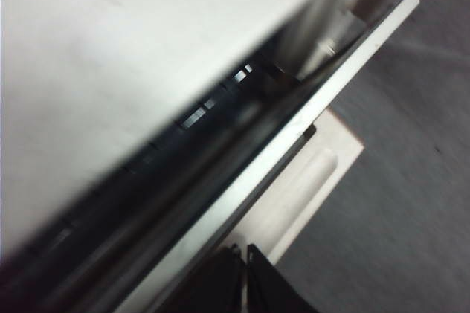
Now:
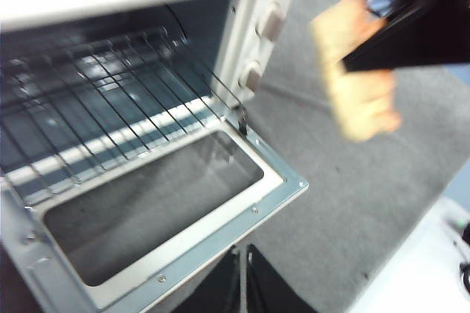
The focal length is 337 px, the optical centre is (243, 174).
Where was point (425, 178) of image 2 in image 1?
out of view
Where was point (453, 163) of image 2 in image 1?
out of view
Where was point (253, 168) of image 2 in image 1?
hidden
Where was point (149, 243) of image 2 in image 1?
out of view
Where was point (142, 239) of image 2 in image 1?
out of view
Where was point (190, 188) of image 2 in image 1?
hidden
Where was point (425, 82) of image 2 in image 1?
out of view
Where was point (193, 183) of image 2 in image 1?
hidden
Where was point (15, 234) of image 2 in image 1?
out of view
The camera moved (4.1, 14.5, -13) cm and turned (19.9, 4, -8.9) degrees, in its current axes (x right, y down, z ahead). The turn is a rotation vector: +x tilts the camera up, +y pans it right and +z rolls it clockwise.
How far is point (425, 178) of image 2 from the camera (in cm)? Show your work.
Match in image 1: out of view, so can't triangulate
Estimated depth: about 55.2 cm
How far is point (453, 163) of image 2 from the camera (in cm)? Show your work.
Match in image 1: out of view, so can't triangulate
Estimated depth: about 60.0 cm
